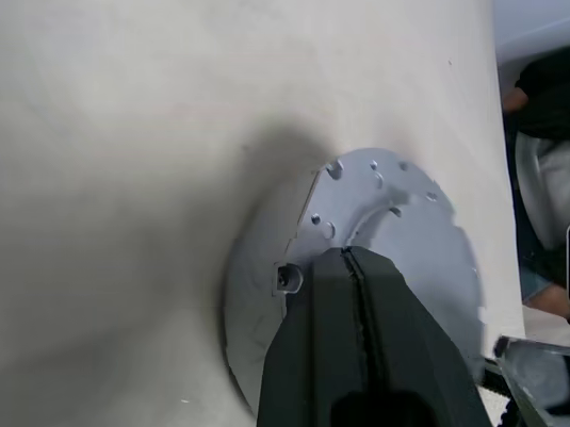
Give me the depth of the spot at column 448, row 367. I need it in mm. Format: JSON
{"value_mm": 60}

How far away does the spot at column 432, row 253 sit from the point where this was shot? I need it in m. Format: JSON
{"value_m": 0.132}

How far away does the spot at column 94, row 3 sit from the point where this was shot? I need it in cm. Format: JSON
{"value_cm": 9.7}

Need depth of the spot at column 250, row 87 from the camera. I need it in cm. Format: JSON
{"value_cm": 14.0}

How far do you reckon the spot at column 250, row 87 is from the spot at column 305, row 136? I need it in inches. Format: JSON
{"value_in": 1.2}

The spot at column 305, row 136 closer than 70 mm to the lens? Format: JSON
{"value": false}

